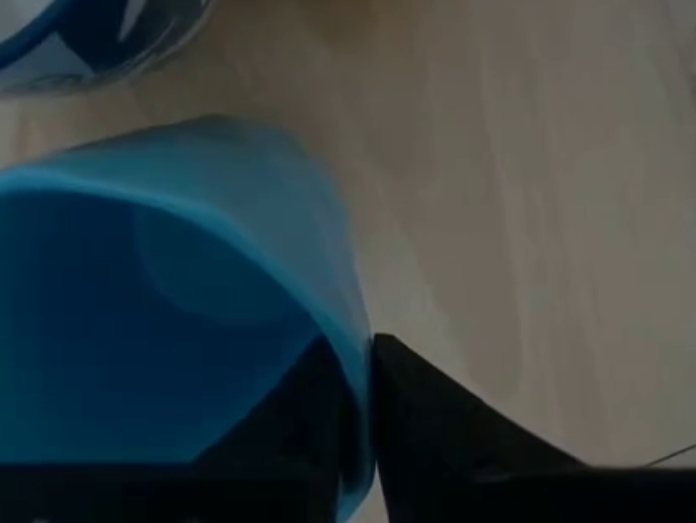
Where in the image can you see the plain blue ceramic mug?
(92, 299)

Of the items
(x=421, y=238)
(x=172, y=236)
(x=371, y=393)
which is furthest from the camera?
(x=421, y=238)

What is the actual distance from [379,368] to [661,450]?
0.567ft

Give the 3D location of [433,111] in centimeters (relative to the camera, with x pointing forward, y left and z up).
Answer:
(17.6, -2.7, 4.8)

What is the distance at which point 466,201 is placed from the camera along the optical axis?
183 mm

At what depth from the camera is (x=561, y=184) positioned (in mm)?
186

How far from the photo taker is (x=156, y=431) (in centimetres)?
12.3

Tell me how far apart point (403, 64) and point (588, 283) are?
0.099 metres

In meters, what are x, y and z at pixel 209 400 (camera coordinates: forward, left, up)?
(0.137, 0.036, -0.036)

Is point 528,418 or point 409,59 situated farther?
point 528,418

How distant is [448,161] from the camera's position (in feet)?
0.590

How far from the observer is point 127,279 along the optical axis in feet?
0.495

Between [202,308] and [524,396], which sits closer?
[202,308]

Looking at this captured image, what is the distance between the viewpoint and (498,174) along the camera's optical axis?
0.599 ft

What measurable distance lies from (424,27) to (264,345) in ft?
0.359

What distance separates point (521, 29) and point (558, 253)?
74 mm

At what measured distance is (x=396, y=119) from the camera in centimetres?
17.5

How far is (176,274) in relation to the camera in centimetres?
16.5
